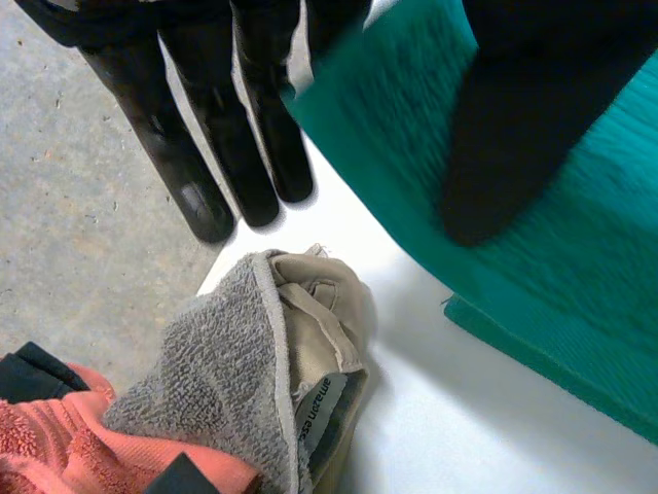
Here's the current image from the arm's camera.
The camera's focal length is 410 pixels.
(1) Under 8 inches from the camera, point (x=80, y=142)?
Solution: nope
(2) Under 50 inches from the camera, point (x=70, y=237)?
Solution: yep
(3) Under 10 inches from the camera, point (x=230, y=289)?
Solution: yep
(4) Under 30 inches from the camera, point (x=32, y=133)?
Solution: yep
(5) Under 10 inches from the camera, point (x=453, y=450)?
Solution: yep
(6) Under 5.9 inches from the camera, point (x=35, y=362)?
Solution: nope
